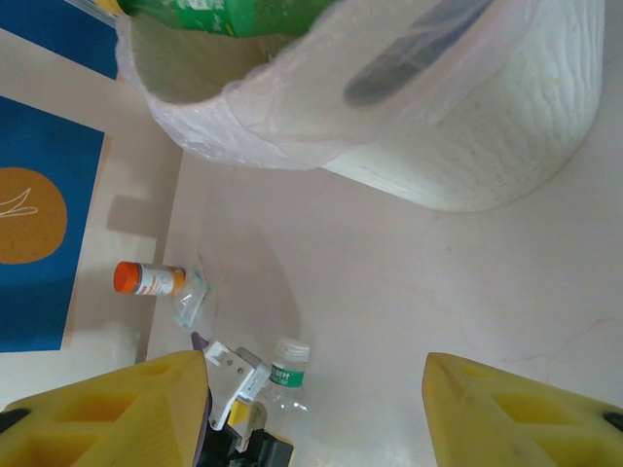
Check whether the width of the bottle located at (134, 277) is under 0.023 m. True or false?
false

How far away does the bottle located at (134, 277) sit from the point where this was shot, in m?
approximately 0.614 m

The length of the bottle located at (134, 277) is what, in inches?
approximately 4.3 in

